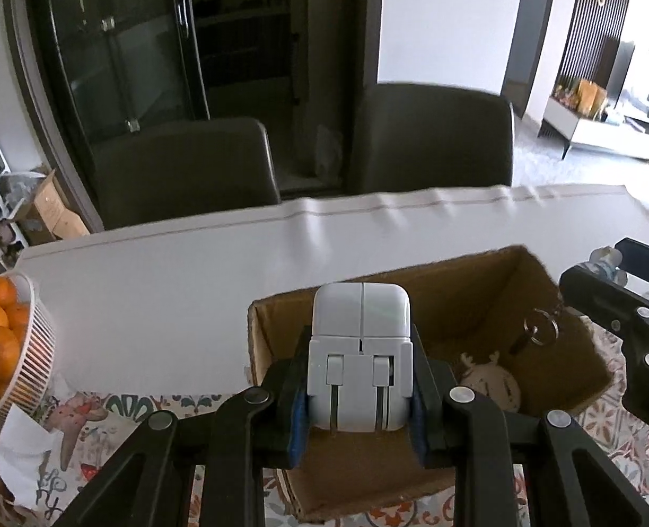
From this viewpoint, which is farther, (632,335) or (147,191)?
(147,191)

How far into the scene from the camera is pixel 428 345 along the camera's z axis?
1.097ft

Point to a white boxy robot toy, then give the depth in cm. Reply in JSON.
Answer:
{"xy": [360, 362], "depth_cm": 8.6}

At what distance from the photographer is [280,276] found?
431mm

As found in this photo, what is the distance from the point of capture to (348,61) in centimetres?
124.3

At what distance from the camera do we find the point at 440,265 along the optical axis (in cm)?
23.8

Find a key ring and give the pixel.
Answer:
[540,333]

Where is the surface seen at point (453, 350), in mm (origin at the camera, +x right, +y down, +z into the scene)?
(142, 98, 335)

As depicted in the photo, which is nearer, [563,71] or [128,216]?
[128,216]

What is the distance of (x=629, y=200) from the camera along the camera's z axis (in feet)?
1.703

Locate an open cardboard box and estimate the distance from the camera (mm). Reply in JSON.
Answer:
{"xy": [277, 333], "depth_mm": 251}

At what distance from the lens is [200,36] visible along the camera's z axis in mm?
2258

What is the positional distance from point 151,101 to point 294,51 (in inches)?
26.60

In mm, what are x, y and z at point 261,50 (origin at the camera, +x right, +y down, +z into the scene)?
(-622, -1905, 2450)

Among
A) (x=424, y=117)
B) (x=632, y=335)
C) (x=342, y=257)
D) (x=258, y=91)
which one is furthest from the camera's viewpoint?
(x=258, y=91)

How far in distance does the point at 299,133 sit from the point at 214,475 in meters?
1.690

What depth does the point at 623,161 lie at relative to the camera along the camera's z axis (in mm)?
1948

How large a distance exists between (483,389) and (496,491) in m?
0.260

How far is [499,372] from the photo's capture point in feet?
0.906

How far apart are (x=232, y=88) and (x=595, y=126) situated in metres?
3.207
